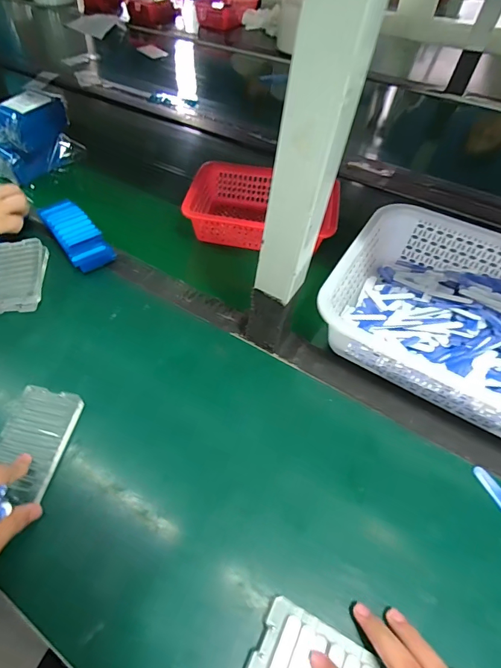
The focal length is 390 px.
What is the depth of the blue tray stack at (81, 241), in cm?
58.8
